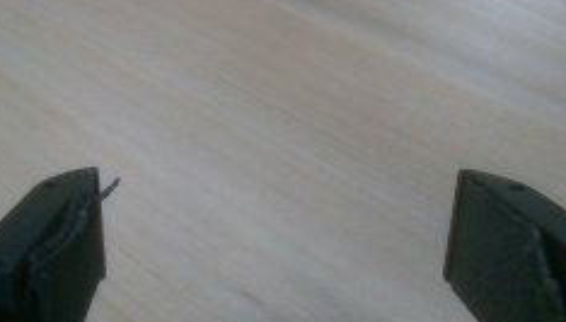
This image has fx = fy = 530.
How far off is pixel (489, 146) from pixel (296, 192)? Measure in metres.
0.058 metres

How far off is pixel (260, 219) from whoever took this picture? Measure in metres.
0.145 metres

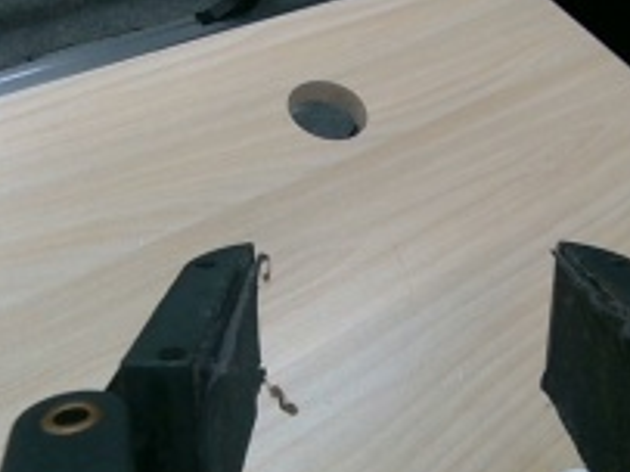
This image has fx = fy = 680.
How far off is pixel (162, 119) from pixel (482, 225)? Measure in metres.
0.189 metres

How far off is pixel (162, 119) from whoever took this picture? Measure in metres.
0.379 metres

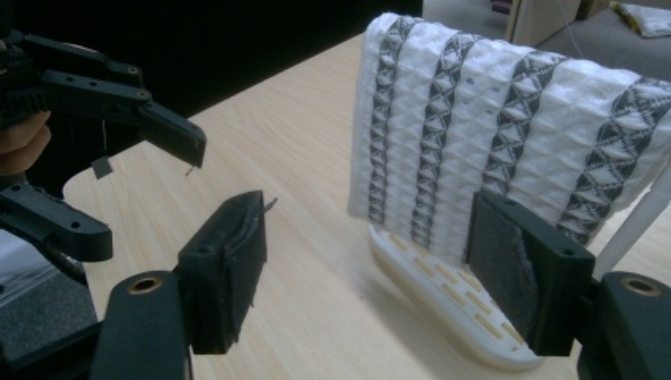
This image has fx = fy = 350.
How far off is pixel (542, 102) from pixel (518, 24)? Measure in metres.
1.721 metres

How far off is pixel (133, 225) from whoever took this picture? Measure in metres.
0.378 metres

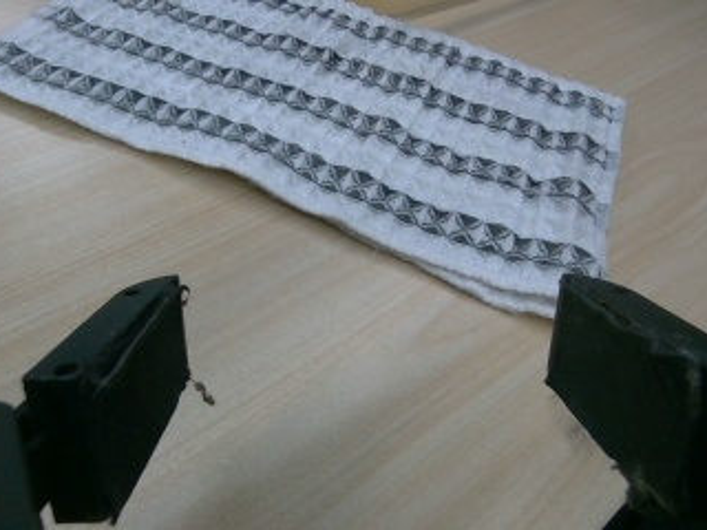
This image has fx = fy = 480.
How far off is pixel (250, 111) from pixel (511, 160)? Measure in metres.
0.110 metres

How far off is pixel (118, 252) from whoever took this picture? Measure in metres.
0.154 metres

